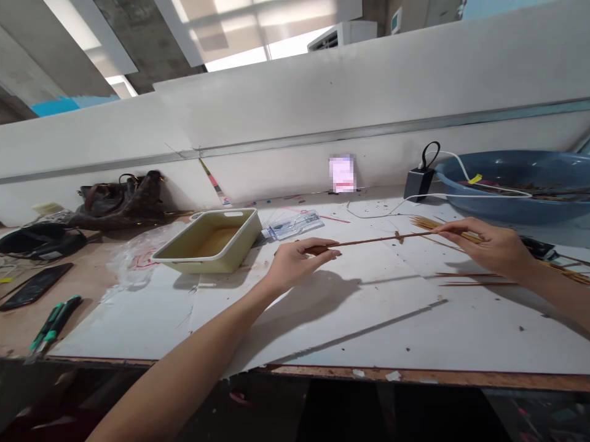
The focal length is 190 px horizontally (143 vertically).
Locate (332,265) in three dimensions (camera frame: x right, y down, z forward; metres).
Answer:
(0.087, 0.135, 0.432)

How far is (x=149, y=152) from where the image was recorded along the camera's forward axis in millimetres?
701

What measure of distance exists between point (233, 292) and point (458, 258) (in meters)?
0.500

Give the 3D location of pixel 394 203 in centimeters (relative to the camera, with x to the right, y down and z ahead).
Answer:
(34.6, -8.3, 63.7)

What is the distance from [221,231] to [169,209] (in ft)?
1.669

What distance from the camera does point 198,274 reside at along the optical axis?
0.505 m

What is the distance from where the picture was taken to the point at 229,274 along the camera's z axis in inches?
18.54

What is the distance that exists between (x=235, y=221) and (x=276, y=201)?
0.733ft

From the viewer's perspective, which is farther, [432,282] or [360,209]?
[360,209]

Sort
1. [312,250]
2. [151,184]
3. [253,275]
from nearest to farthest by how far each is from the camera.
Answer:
1. [312,250]
2. [253,275]
3. [151,184]

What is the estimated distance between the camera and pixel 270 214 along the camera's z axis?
0.720 metres

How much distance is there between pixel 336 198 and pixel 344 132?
0.292 m

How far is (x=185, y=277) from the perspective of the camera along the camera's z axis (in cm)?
50.9

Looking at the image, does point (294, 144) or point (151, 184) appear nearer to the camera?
point (294, 144)

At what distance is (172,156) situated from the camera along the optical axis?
27.52 inches

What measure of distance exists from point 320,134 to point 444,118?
0.350m

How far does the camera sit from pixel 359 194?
72.5 centimetres

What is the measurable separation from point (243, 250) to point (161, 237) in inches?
10.51

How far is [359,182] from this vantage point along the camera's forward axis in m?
0.750

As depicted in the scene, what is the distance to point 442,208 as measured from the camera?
564 millimetres

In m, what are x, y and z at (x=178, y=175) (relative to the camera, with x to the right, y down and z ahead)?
(-0.464, -0.243, 0.792)

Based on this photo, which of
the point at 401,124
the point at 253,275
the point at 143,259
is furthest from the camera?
the point at 143,259
